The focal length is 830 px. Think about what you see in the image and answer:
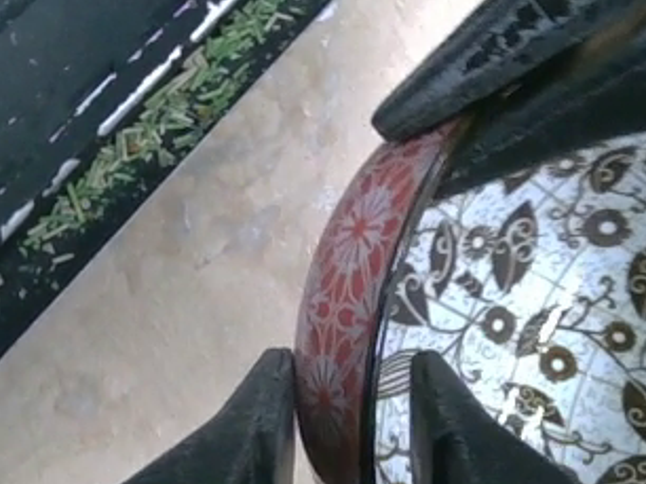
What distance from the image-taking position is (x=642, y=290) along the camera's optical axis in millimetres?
190

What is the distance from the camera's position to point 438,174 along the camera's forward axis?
11.8cm

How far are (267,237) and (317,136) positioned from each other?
0.118ft

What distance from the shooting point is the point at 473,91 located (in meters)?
0.111

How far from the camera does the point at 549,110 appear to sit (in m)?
0.105

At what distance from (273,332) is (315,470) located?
11.4 centimetres

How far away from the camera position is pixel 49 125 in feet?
0.781

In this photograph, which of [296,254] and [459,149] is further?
[296,254]

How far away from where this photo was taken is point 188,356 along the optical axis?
24.2cm

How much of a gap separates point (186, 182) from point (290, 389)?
0.128 m

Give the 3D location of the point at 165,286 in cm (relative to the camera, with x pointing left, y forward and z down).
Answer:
(4.5, 24.3, 1.3)

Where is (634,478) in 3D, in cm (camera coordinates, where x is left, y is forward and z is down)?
(-7.0, 18.0, 5.3)

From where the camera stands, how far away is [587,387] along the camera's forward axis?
19.1 centimetres

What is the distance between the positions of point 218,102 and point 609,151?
0.123 meters

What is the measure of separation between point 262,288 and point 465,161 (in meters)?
0.139

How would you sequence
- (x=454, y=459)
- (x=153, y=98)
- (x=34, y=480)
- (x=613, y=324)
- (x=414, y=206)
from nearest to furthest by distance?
(x=454, y=459) < (x=414, y=206) < (x=613, y=324) < (x=34, y=480) < (x=153, y=98)

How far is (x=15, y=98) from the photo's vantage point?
237 mm

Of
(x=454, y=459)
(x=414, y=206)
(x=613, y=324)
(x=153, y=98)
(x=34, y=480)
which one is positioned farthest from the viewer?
(x=153, y=98)

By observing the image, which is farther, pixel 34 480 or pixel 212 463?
pixel 34 480

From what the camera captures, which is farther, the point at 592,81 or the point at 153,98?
the point at 153,98

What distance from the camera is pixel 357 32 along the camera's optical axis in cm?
26.9

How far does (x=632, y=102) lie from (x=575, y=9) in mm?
13

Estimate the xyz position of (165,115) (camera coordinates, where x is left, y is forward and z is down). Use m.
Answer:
(0.047, 0.253, -0.038)
